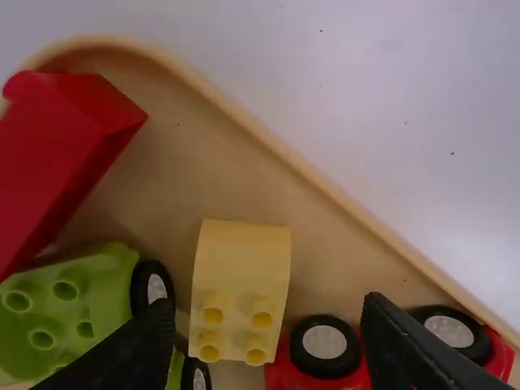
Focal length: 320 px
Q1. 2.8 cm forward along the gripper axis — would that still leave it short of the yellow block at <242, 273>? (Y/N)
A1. N

